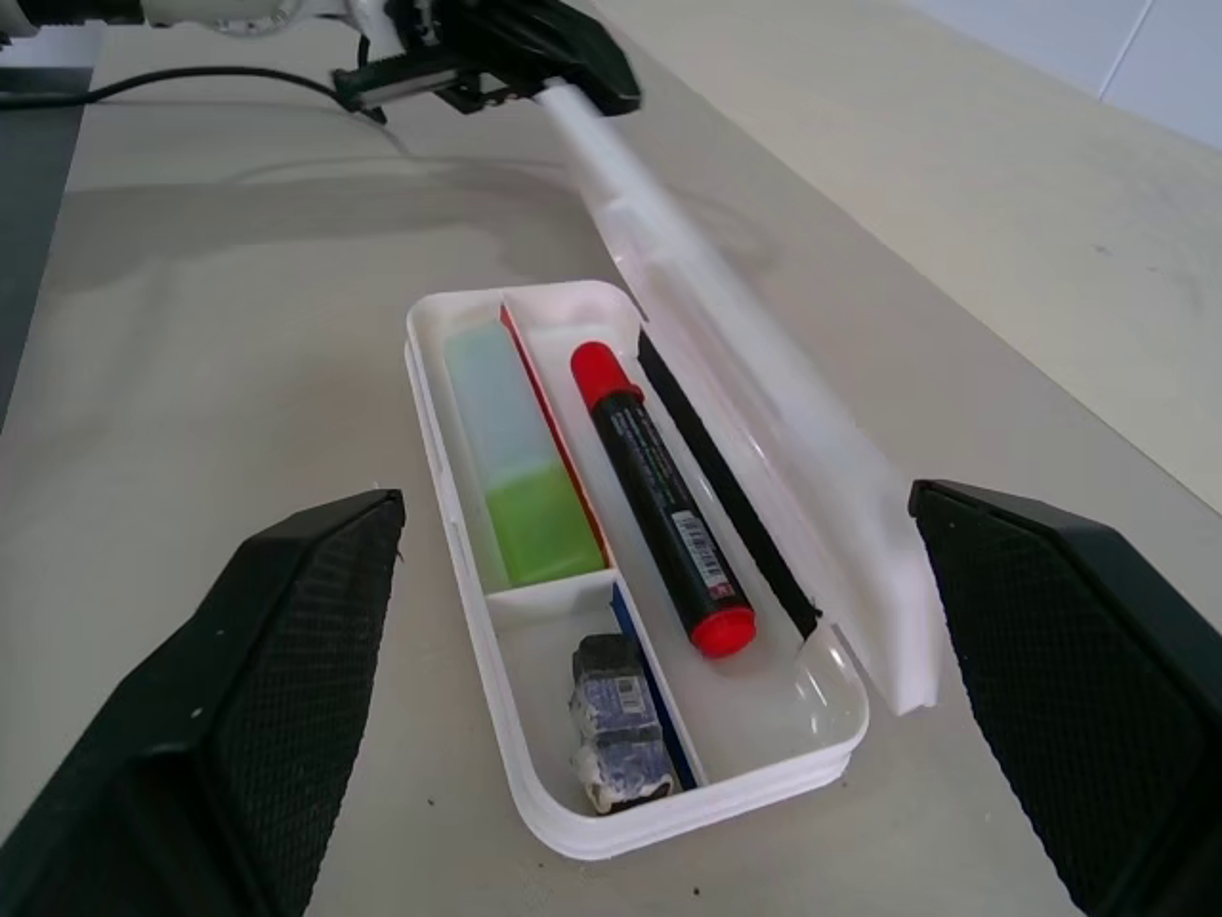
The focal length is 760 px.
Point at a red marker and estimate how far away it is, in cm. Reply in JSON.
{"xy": [707, 593], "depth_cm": 20.0}
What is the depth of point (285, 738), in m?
0.066
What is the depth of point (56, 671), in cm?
19.0
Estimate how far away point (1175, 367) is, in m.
0.345
